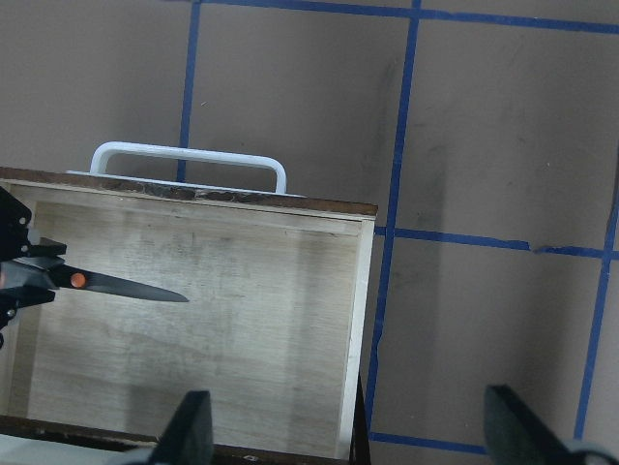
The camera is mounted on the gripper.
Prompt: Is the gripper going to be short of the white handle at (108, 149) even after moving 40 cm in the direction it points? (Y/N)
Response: N

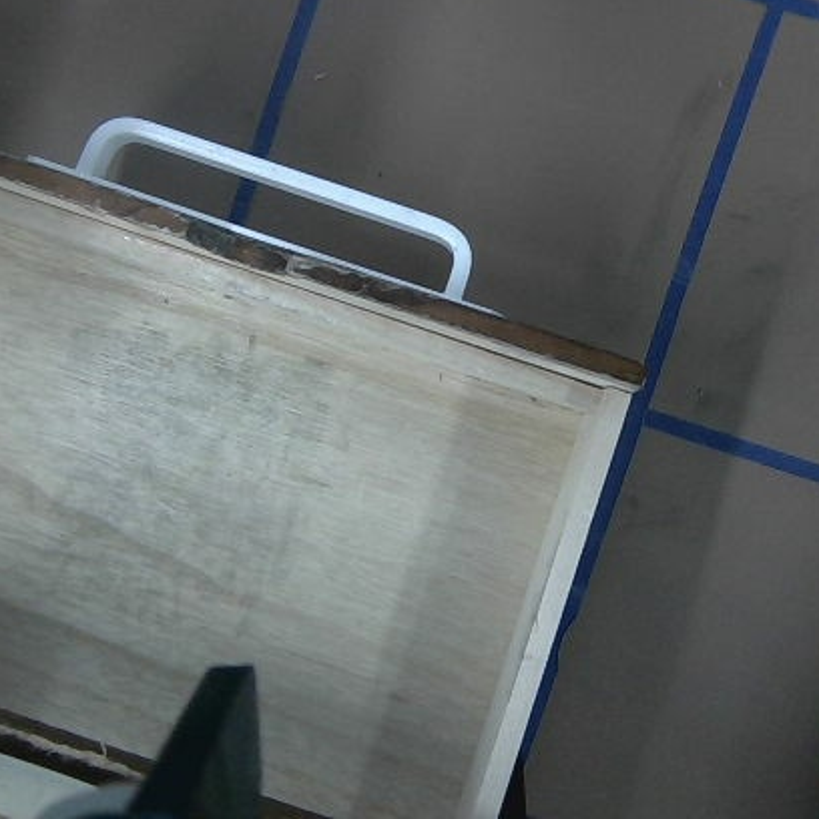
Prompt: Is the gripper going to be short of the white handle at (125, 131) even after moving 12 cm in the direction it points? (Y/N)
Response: Y

